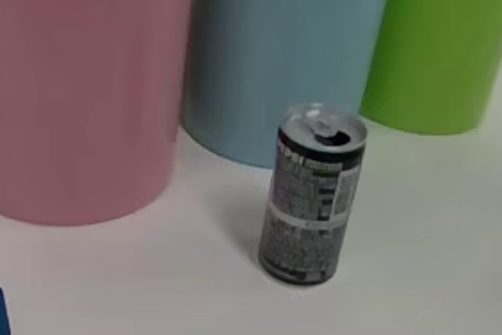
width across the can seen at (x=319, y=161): 48 mm.
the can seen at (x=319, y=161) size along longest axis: 111 mm.
